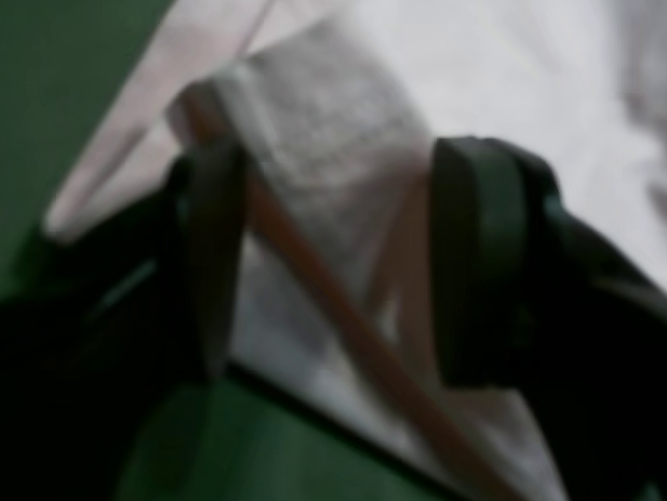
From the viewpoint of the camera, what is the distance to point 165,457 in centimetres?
14.1

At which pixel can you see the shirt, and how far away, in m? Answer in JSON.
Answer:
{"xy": [615, 34], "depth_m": 0.174}

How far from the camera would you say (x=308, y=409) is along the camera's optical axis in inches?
6.00

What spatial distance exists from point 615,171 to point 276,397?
0.121 metres

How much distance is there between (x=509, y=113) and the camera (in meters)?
0.163

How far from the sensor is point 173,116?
132 millimetres

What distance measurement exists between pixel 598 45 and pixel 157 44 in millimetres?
128

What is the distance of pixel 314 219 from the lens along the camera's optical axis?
130 mm

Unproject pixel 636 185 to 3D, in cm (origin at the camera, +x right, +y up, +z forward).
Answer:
(9.5, 2.0, 18.1)

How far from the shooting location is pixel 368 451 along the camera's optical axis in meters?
0.161

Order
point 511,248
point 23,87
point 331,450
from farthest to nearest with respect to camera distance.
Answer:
point 331,450 → point 23,87 → point 511,248

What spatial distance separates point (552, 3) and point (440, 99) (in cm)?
4.8

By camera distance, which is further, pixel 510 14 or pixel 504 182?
pixel 510 14

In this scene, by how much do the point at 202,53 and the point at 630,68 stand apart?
0.428 feet

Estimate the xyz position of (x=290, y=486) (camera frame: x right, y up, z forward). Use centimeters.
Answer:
(-1.1, -6.0, 15.3)

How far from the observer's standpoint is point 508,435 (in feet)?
0.518

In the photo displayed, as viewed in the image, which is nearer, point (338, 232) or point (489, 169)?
point (489, 169)

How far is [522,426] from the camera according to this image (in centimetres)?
15.8
